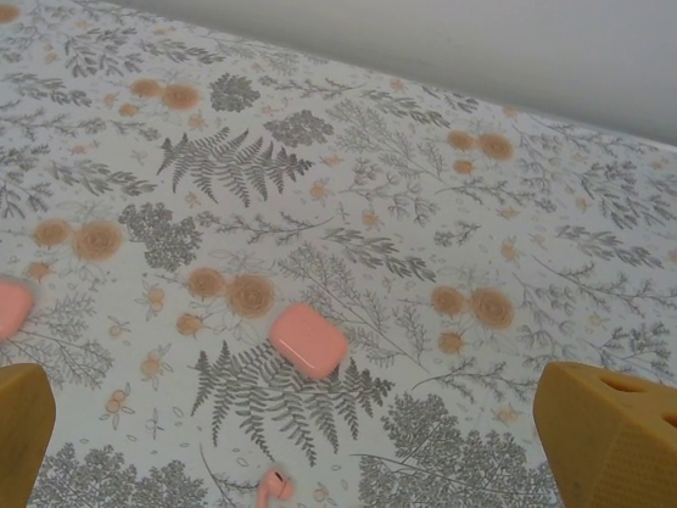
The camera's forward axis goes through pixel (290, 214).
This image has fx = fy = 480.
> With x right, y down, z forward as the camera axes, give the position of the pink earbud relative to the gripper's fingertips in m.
[-0.012, 0.152, 0.232]
